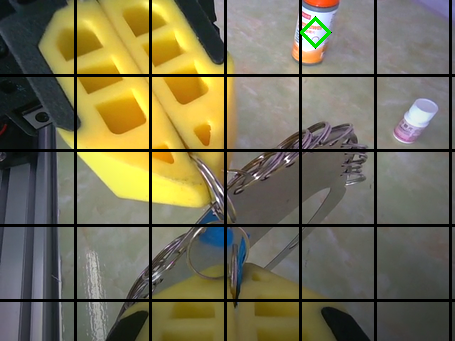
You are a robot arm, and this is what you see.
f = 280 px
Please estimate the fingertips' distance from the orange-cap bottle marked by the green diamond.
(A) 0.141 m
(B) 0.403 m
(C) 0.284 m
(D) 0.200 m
(B) 0.403 m
